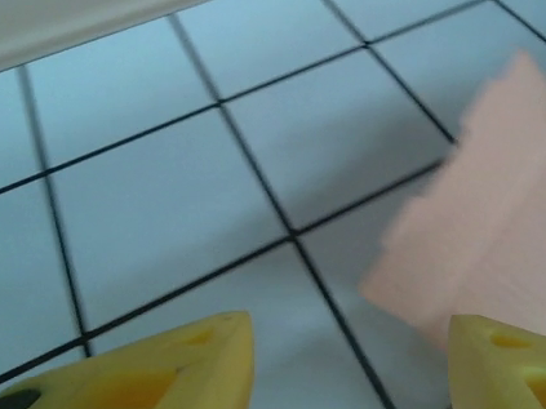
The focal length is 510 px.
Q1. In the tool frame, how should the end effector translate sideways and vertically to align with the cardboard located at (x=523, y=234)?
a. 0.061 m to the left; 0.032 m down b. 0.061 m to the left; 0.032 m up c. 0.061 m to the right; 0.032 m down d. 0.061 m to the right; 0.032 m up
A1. c

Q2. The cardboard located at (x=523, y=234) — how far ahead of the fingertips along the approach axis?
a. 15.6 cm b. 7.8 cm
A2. b

